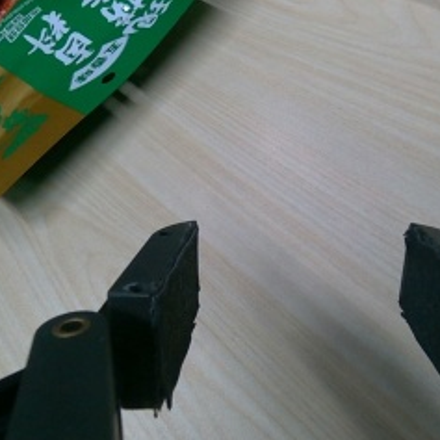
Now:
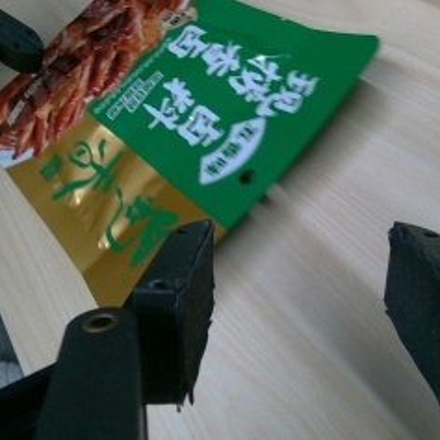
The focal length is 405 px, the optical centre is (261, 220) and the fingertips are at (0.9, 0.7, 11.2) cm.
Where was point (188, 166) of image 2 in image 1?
[61, 80]
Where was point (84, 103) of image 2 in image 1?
out of view
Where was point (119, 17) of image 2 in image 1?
out of view
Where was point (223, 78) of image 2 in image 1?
[96, 9]
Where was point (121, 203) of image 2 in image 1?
out of view
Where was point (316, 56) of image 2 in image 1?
out of view
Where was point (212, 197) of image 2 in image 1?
[78, 98]
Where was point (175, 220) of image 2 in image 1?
[45, 119]
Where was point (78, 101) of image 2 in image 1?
out of view
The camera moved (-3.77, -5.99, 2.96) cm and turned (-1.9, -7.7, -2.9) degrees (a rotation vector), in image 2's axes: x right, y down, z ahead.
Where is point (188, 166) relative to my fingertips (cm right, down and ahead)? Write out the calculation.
Same point in image 1: (61, 80)
Lens distortion: small
With the camera's turn undone = (61, 80) rotated by (1.9, 7.7, 2.9) degrees = (130, 64)
Disparity in y = 64 - 166 = -102 px
Pixels from centre = 64 - 220 = -156 px
Depth = (focal length × move down - pixels from centre × move ahead) / disparity = (405 × (-5.99) - (-156) × 2.96) / (-102) = (-2425.95 - (-461.76)) / (-102) = -1964.19 / (-102) = 19.3 cm
Right of the camera = (x - centre x) × depth / focal length = (188 - 261) × 19.3 / 405 = -3.5 cm
Down from the camera = (y - centre y) × depth / focal length = (166 - 220) × 19.3 / 405 = -2.6 cm
From the fingertips = (right, down, depth) - fingertips = (-3.5, -2.6, 19.3) - (0.9, 0.7, 11.2) = (-4.4, -3.3, 8.1) cm
Would the fingertips close on that exact spot? no
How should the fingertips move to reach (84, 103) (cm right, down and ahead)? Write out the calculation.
Same point in image 1: out of view, so can't triangulate
Depth ≈ 23.2 cm
Right of the camera = (x - centre x) × depth / focal length = (84 - 261) × 23.2 / 405 = -10.1 cm
Down from the camera = (y - centre y) × depth / focal length = (103 - 220) × 23.2 / 405 = -6.7 cm
From the fingertips = (right, down, depth) - fingertips = (-10.1, -6.7, 23.2) - (0.9, 0.7, 11.2) = (-11.0, -7.4, 12.0) cm
Would the fingertips close on that exact spot? no
